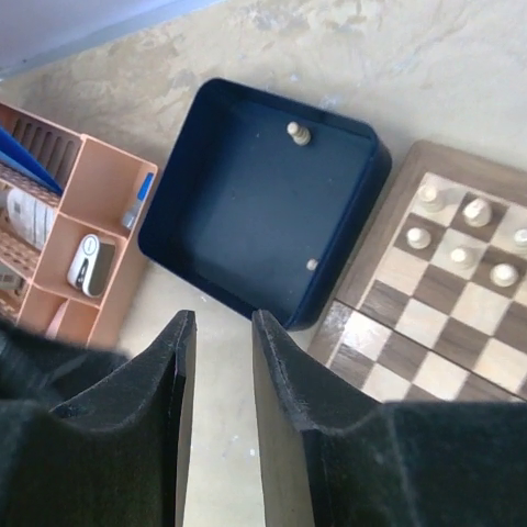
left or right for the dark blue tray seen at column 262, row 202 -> right
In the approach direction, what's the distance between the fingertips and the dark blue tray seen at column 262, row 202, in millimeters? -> 262
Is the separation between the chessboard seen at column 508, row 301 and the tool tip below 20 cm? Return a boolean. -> False
